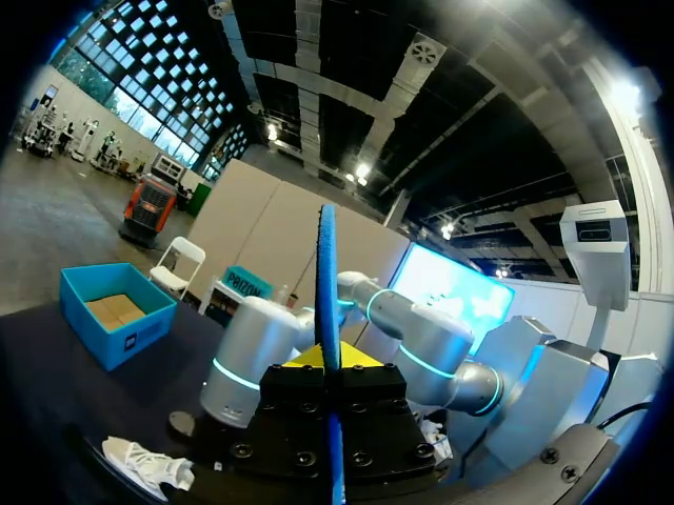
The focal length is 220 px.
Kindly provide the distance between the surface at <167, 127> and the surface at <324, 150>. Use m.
5.37 m
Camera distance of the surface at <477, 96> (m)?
2.63 m
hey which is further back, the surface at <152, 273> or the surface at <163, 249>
the surface at <163, 249>
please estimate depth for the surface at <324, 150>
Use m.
6.76 m
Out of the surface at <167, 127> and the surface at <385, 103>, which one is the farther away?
the surface at <167, 127>
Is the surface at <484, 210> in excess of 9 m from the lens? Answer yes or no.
no
